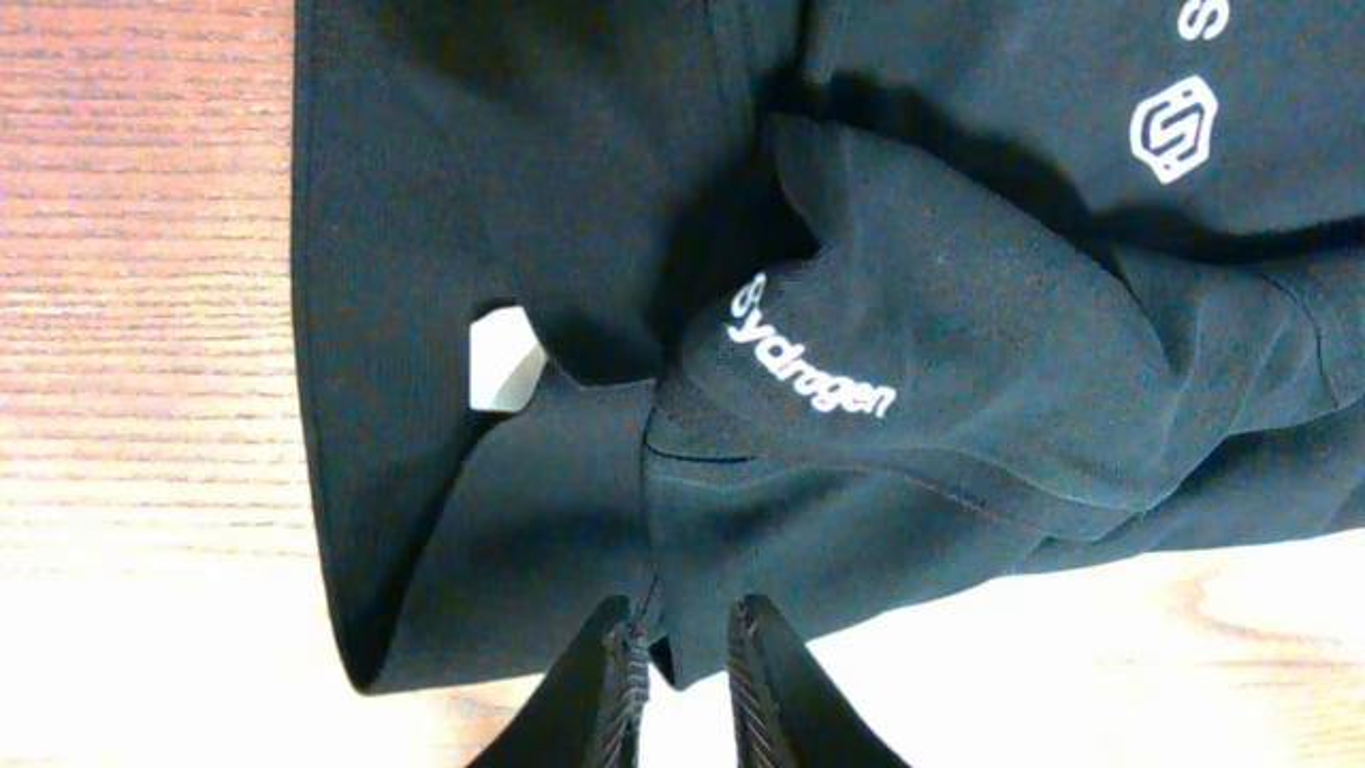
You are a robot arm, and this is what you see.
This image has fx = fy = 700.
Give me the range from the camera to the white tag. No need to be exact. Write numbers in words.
seventeen centimetres
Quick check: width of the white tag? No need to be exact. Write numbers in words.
two centimetres
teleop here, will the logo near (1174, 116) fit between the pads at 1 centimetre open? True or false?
false
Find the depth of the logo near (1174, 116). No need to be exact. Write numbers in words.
sixteen centimetres
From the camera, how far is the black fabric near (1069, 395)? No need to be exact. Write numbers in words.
sixteen centimetres
